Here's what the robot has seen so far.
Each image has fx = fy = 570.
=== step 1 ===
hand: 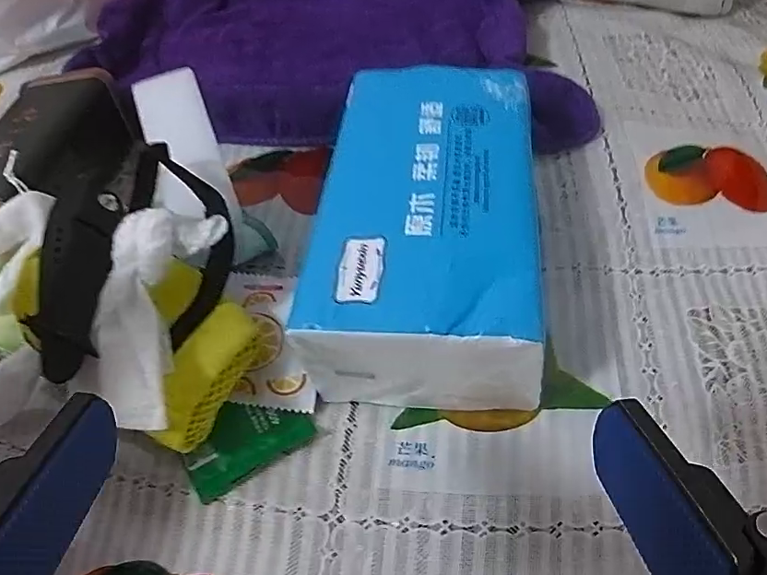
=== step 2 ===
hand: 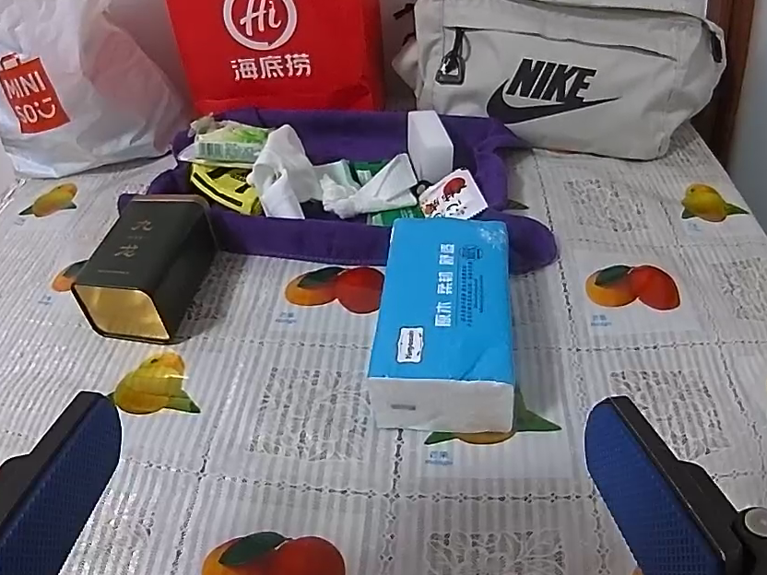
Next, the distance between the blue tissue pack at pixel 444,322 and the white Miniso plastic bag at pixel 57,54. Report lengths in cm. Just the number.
49.8
